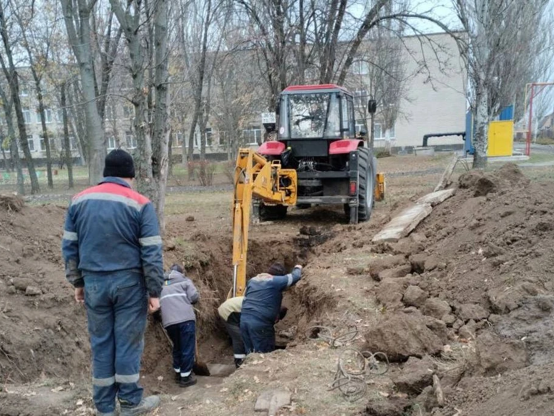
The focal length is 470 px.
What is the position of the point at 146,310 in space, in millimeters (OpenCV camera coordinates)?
(-1000, 786, 3594)

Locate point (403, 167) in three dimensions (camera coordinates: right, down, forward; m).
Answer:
(6.10, -1.96, 22.67)

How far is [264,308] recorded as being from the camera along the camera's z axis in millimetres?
5815

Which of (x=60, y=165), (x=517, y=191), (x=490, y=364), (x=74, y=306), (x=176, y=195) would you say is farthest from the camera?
(x=60, y=165)

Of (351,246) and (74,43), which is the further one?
(74,43)

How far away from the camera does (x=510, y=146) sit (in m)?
19.7

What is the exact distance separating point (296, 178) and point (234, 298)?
11.5 feet

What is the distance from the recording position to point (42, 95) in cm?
1881

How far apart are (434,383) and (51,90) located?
22.3 metres

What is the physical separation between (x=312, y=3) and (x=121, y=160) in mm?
12420

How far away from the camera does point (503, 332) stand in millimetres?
3589

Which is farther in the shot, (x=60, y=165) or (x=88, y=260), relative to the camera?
(x=60, y=165)

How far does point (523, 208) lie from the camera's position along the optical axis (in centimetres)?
582

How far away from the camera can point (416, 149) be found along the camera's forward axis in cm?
3247

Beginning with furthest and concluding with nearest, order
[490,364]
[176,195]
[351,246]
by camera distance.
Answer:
[176,195] > [351,246] > [490,364]

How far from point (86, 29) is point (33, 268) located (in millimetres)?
8735

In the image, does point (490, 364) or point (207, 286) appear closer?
point (490, 364)

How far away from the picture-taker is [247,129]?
3585 cm

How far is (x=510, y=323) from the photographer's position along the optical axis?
3678 mm

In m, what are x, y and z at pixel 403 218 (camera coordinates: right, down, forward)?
(2.15, 0.19, 8.01)

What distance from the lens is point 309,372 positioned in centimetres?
384

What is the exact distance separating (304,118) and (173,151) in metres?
36.7

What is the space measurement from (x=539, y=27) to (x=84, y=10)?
2488cm
